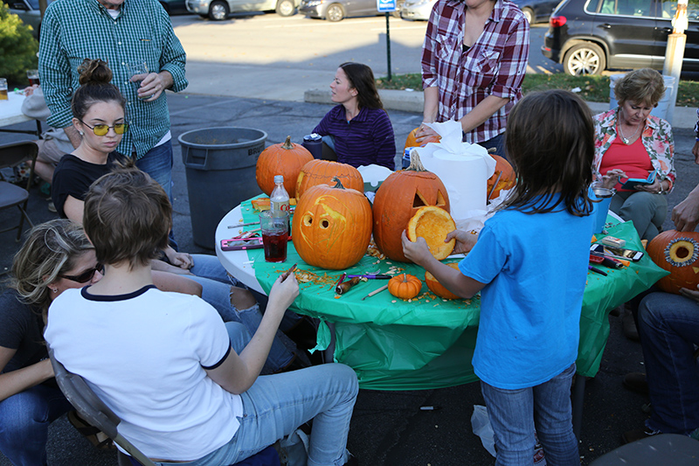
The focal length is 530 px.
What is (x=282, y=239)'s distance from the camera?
7.60 feet

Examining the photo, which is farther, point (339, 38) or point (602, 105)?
point (339, 38)

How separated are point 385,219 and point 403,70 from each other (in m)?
10.7

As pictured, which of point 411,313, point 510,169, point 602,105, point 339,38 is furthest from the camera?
point 339,38

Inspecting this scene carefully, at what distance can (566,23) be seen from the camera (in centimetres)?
1006

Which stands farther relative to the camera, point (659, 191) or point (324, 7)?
point (324, 7)

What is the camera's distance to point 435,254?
225cm

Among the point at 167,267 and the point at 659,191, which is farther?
the point at 659,191

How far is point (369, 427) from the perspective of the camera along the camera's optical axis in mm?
2822

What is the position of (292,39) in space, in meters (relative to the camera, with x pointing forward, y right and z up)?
(17.00, -1.83, 6.18)

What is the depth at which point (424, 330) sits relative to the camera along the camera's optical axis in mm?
2102

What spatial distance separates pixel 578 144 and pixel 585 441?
169 centimetres

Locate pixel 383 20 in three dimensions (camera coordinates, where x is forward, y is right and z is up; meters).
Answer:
(19.50, 1.24, 7.80)

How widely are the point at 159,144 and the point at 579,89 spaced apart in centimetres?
773

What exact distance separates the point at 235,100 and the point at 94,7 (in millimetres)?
7282

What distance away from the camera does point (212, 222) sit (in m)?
4.46

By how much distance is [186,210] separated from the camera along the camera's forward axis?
5844 mm

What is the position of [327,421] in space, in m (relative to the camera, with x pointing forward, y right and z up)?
(2.18, -0.09, -0.77)

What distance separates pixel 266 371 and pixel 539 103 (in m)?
1.85

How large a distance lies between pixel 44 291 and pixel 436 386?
1695mm

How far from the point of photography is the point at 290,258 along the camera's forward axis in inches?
95.7

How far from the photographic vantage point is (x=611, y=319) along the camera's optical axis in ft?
12.5

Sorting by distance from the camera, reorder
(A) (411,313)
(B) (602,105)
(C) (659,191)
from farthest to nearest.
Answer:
(B) (602,105), (C) (659,191), (A) (411,313)
